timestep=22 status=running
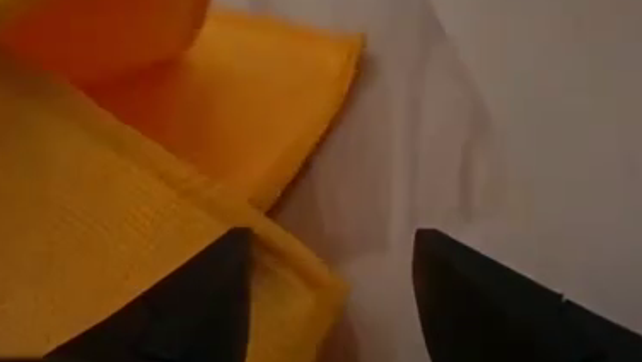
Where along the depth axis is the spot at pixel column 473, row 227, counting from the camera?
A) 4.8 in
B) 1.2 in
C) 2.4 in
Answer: A
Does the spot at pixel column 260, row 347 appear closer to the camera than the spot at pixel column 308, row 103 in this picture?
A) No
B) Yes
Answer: B
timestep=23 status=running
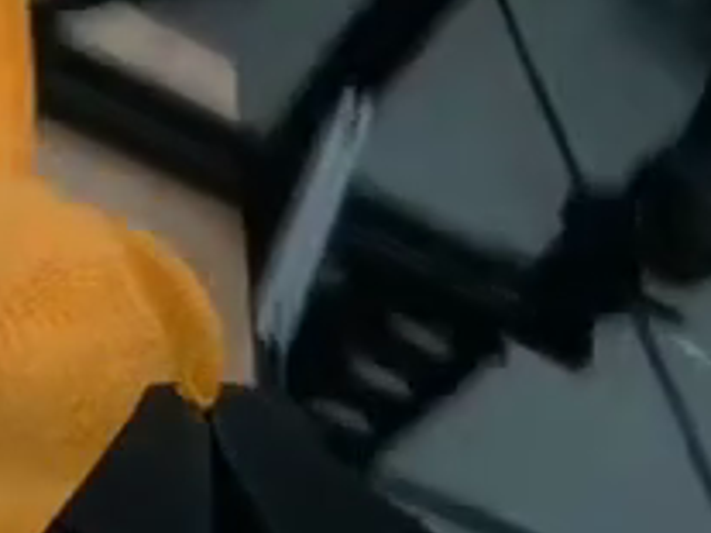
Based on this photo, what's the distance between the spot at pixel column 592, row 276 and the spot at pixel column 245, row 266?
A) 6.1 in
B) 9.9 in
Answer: B
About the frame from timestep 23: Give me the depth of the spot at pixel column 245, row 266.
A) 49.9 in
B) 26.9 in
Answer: B
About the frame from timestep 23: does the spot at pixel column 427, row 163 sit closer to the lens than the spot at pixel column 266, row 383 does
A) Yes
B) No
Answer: B
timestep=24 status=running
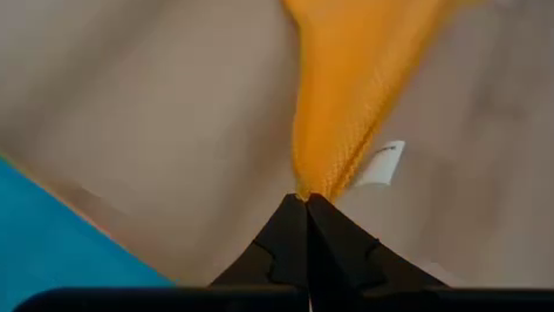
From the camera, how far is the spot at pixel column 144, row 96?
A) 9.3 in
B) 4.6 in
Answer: A
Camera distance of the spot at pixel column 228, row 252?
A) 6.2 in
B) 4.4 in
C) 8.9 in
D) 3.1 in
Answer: C
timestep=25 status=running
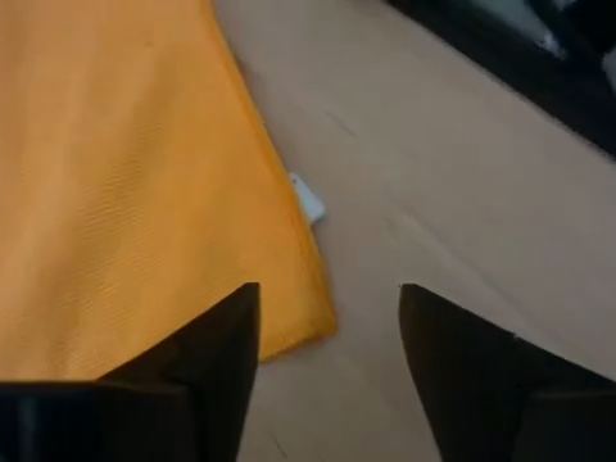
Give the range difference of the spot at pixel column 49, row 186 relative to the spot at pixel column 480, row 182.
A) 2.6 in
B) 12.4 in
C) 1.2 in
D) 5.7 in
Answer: C
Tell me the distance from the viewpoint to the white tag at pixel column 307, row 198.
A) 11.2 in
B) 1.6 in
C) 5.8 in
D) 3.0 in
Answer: C
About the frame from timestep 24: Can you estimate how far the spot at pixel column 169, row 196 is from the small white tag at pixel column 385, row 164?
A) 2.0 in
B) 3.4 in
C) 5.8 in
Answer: C
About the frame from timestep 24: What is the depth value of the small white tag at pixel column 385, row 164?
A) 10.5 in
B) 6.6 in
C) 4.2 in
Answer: A
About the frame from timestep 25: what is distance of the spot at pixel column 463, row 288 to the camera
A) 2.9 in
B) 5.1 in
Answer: B
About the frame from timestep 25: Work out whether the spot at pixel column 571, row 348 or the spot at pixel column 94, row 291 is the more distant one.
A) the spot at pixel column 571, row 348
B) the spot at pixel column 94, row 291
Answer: B
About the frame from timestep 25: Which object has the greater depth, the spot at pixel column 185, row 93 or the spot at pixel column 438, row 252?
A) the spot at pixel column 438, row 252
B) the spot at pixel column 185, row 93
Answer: B
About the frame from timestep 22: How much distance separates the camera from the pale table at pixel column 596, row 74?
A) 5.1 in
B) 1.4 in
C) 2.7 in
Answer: A
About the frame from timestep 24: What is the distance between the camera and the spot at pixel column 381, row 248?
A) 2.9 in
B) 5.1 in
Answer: A
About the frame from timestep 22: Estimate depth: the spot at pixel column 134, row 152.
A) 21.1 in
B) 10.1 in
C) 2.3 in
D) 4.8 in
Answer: D
